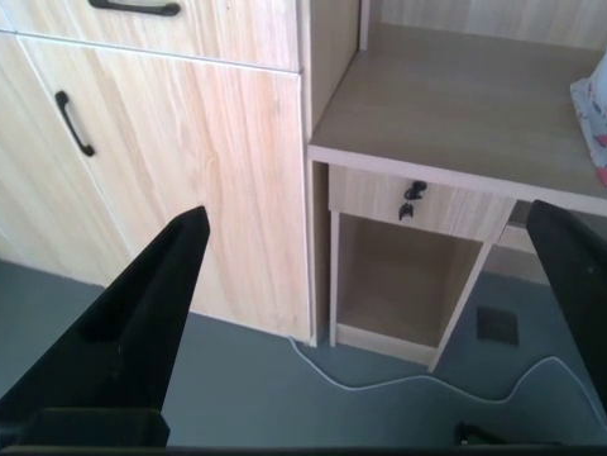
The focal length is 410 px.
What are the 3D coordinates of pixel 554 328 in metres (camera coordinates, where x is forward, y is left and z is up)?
(1.059, -0.666, -0.267)

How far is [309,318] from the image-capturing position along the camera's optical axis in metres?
0.93

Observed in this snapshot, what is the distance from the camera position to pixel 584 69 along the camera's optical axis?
721 millimetres

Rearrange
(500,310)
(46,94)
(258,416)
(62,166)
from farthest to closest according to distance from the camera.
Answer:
(500,310)
(258,416)
(62,166)
(46,94)

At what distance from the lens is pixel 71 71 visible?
628mm

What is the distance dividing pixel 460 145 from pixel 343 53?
9.74 inches

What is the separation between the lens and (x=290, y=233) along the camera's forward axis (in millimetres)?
740

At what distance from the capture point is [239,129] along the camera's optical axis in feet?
2.00

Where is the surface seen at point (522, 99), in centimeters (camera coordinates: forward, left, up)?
(66.6, -36.1, 21.1)

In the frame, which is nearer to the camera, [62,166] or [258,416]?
[62,166]

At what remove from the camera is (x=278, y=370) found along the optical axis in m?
1.03

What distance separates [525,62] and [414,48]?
0.20m

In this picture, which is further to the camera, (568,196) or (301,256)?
(301,256)

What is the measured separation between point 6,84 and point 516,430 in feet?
3.95

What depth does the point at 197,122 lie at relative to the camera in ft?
2.04

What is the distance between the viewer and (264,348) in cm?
106.4

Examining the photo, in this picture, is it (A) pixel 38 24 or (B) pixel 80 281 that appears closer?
(A) pixel 38 24

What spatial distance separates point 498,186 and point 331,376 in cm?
65.4

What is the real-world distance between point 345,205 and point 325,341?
0.51 m

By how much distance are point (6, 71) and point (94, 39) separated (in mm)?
198

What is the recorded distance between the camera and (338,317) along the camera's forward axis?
0.99m

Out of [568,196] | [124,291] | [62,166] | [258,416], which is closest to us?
[124,291]

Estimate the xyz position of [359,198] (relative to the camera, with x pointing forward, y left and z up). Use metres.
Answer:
(0.652, -0.089, 0.046)
